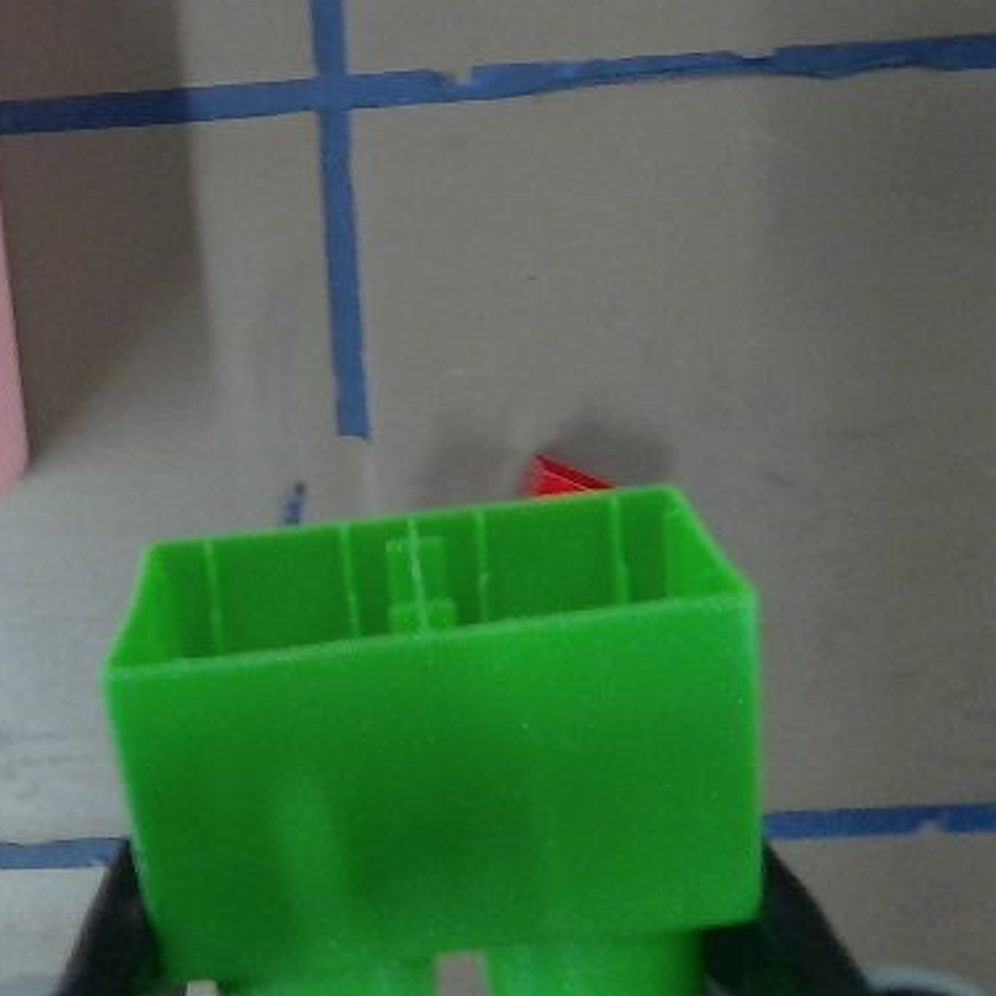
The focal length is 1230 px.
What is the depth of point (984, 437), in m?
0.377
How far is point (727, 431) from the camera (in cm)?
37.9
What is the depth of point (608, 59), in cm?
36.2
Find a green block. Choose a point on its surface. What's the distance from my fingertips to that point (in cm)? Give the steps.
Where the fingertips would meet: at (436, 891), depth ≈ 16.0 cm
Green block: at (421, 738), depth ≈ 11.6 cm
Forward = object depth − fingertip depth = 11.6 − 16.0 = -4.4 cm
Right of the fingertips ≈ -0.5 cm
Down from the fingertips ≈ -3.0 cm
Straight-line distance = √(forward² + right² + down²) = √((-4.4)² + (-0.5)² + (-3.0)²) = 5.3 cm
